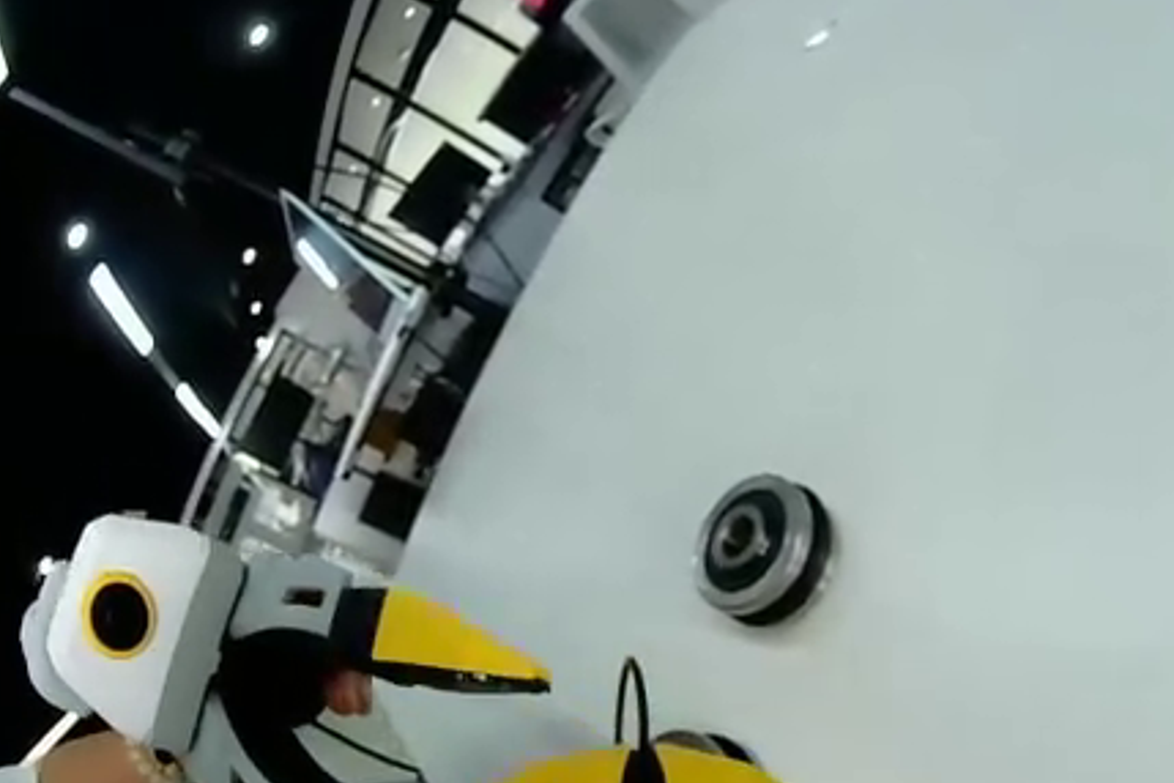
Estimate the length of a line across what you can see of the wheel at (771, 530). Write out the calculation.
Physical size ≈ 4.1 cm
Edges: (729, 617), (796, 482)
Apparent size = sqrt((796 - 729)^2 + (617 - 482)^2) = 151 px
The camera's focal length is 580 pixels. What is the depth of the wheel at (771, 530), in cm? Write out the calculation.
Depth = focal length * physical size / apparent size = 580 * 4.1 / 151 = 15.7 cm
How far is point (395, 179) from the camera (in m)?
3.985
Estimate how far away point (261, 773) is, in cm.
12.1
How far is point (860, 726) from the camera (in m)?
0.123
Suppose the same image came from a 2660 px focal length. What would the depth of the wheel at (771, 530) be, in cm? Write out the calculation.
Depth = focal length * physical size / apparent size = 2660 * 4.1 / 151 = 72.2 cm
